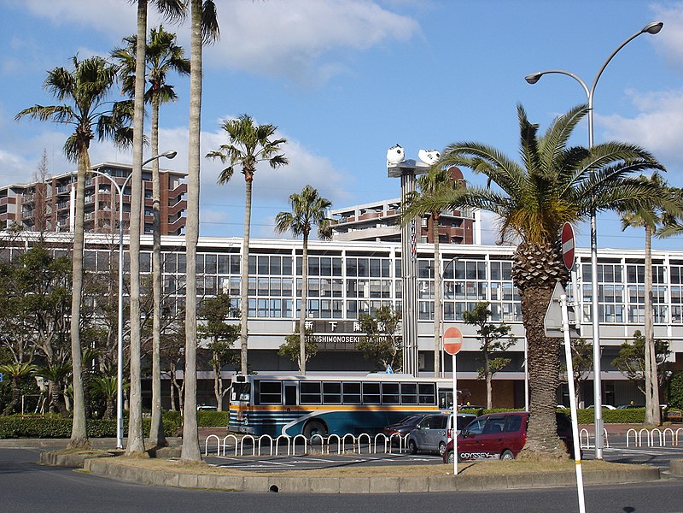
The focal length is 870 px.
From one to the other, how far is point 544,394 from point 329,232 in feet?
121

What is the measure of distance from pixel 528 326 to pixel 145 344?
3655 cm

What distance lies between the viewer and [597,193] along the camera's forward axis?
2214 centimetres

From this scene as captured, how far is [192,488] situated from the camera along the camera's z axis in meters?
18.2

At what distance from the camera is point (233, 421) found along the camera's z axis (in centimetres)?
3738

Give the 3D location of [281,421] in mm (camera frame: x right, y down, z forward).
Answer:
(-2524, 6928, 36375)

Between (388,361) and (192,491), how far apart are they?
59483 mm

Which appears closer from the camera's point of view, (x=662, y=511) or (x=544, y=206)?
(x=662, y=511)

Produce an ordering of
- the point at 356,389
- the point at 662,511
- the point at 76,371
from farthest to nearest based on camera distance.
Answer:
the point at 356,389 → the point at 76,371 → the point at 662,511

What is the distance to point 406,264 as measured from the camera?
185 ft

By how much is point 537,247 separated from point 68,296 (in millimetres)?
31082

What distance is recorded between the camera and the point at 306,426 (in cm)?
3700

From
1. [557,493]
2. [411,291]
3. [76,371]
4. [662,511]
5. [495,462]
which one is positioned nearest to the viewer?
[662,511]

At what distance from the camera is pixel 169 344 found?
56.9 meters

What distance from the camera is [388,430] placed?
116ft

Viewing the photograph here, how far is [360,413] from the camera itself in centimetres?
3809

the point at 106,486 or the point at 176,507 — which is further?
the point at 106,486

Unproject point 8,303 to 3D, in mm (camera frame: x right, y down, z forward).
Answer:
(-17721, 2480, 46219)

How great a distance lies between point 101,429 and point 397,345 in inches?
1704

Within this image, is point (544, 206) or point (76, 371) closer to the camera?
point (544, 206)

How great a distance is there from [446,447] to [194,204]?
364 inches

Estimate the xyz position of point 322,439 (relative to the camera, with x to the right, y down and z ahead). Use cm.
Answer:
(-73, 689, 3278)

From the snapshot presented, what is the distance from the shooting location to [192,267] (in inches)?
840
